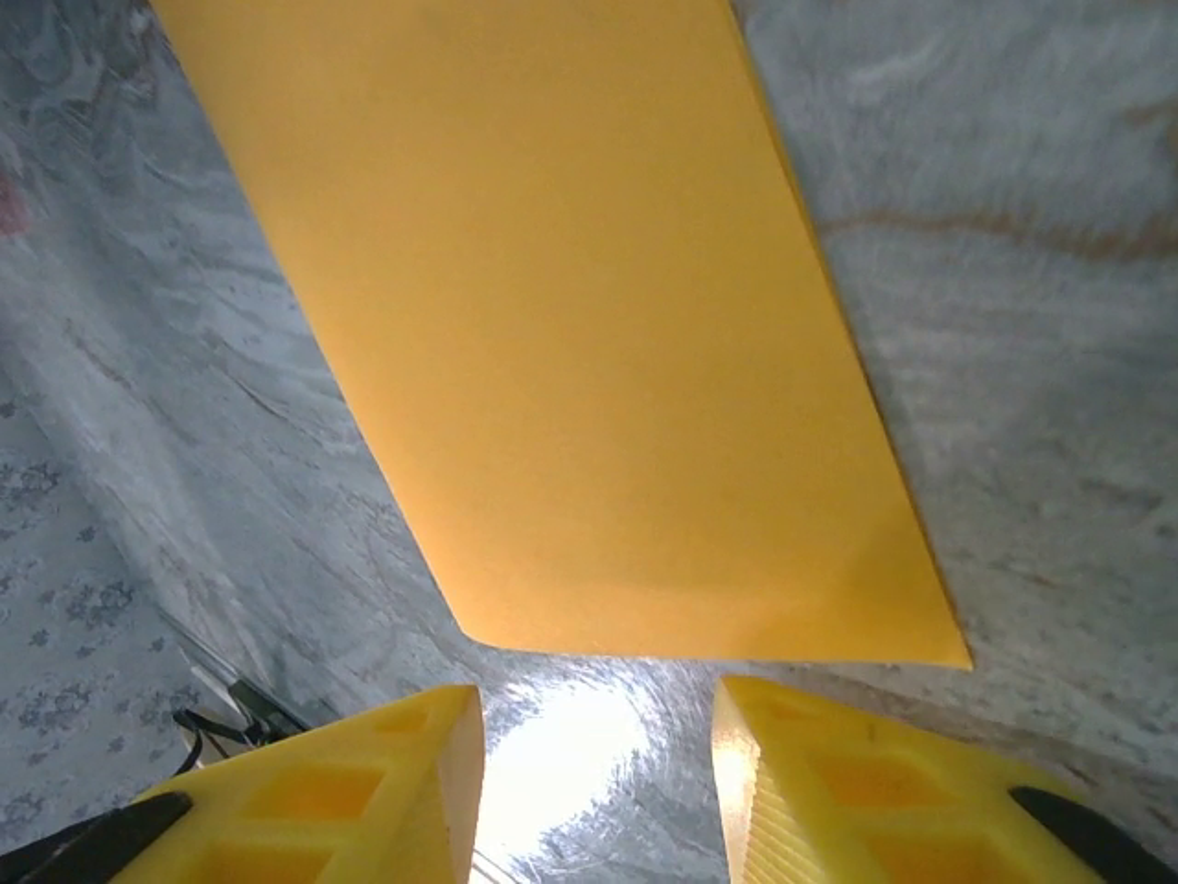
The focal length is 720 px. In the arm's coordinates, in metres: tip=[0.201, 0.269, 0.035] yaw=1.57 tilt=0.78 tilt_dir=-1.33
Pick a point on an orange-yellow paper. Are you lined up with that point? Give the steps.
Orange-yellow paper: at (525, 203)
Spot straight below the gripper: (693, 625)
Gap right in the picture ≈ -0.028 m
Gap up in the picture ≈ 0.056 m
Picture right, in the arm's axes = (cos(yaw), sin(yaw)) = (cos(1.57), sin(1.57)) = (0.001, 1.000)
Picture up, in the arm's axes = (-sin(yaw), cos(yaw)) = (-1.000, 0.001)
Move = gap right × picture right + gap up × picture up = -0.028 × (0.001, 1.000) + 0.056 × (-1.000, 0.001) = (-0.056, -0.028) m
New position = tip + move = (0.201, 0.269) + (-0.056, -0.028) = (0.145, 0.241) m
Distance to move = √((-0.056)² + (-0.028)²) = 0.063 m
Lined up (within 0.02 m)? 0.063 ≥ 0.02, so no
